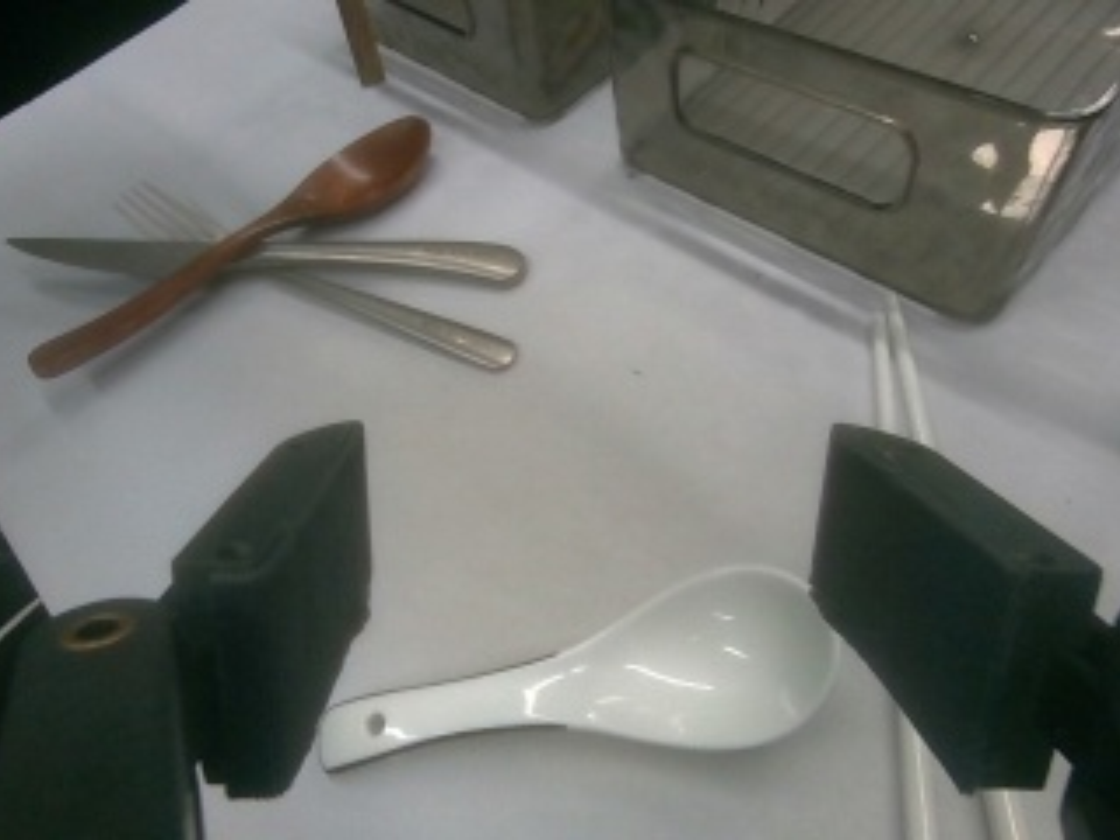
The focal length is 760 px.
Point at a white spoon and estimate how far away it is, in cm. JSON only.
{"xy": [701, 673], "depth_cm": 18.7}
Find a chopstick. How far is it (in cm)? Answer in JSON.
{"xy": [894, 341], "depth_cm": 23.7}
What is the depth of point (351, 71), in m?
0.381
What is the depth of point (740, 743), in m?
0.174
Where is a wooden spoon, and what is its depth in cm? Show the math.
Location: (362, 180)
Endpoints: (55, 377), (428, 135)
Size in pixels = √((428 - 55)² + (377 - 135)²) = 445 px
Actual size ≈ 17.5 cm
Distance from the camera = focal length × actual size / size in pixels = 760 × 17.5 / 445 = 29.9 cm
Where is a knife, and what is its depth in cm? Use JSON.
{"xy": [145, 257], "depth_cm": 31.7}
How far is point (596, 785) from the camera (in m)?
0.188
